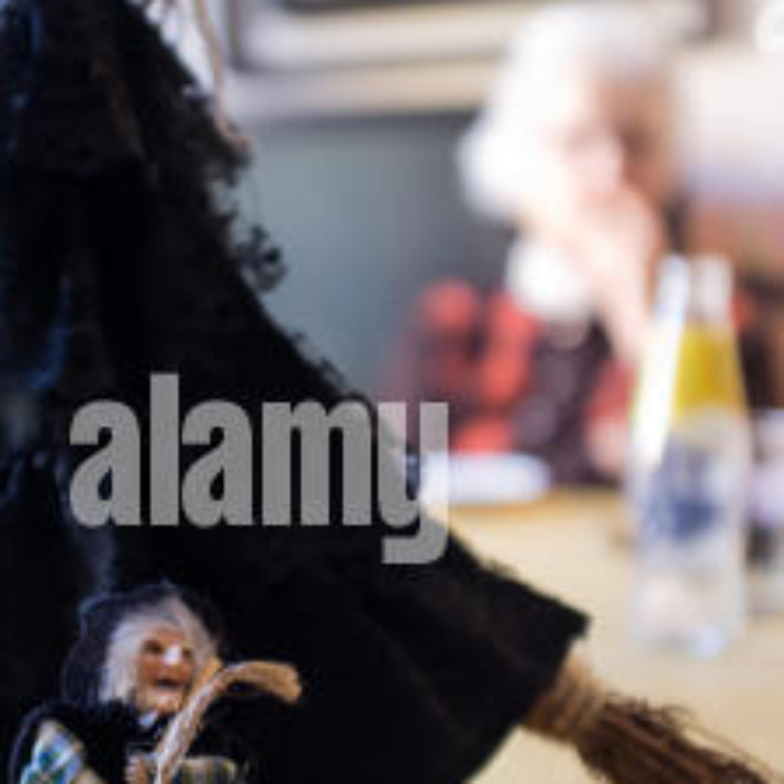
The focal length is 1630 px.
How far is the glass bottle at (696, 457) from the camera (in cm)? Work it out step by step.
Endpoints: (698, 257), (683, 652)
Actual span ≈ 28.9 cm
Apparent span = sqrt((698 - 683)^2 + (652 - 257)^2) = 395 px
Distance from the camera = focal length * actual span / apparent span = 1630 * 28.9 / 395 = 119.3 cm
